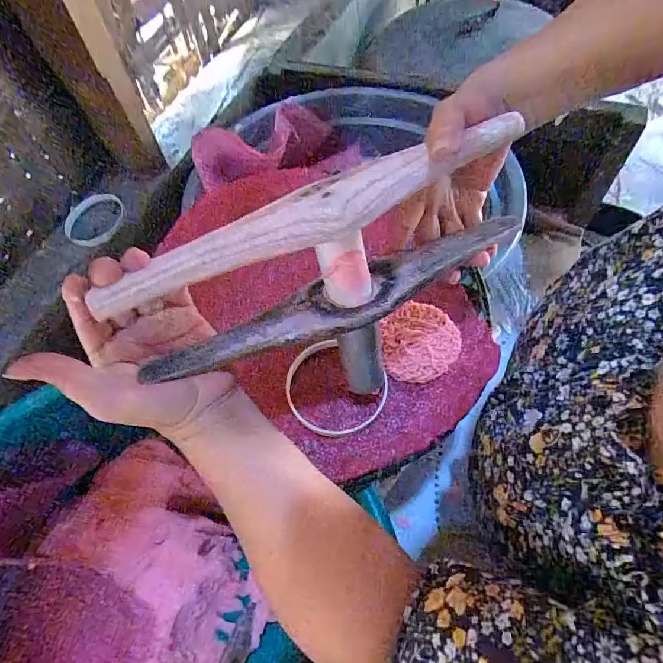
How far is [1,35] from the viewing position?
0.47 metres

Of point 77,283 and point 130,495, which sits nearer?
point 77,283

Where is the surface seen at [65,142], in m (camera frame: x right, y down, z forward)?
(-0.356, -0.253, 0.566)

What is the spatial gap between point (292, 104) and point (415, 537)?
0.58 m

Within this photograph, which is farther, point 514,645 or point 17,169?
point 17,169

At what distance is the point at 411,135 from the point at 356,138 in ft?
0.28

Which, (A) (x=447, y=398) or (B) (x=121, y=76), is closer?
(A) (x=447, y=398)

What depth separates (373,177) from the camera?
0.842ft

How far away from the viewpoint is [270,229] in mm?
245

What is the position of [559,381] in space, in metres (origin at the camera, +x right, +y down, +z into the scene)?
(0.149, 0.033, 0.277)

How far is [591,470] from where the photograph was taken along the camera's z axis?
21.6 centimetres

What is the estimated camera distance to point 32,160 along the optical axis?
0.55 m

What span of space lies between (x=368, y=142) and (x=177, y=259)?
0.50 meters

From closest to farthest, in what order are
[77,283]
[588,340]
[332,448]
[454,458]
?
[77,283], [588,340], [332,448], [454,458]

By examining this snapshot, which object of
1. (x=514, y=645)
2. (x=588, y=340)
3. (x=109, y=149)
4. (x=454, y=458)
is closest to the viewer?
(x=514, y=645)

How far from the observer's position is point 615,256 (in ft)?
0.92

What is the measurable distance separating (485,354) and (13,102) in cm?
61.7

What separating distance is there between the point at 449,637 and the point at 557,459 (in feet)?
0.37

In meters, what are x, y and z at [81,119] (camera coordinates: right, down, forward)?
(-0.329, -0.279, 0.558)

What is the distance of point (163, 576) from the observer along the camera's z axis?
414mm

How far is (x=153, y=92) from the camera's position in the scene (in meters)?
0.74

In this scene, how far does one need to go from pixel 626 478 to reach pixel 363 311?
0.17 metres

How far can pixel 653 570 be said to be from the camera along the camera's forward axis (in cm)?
16.4
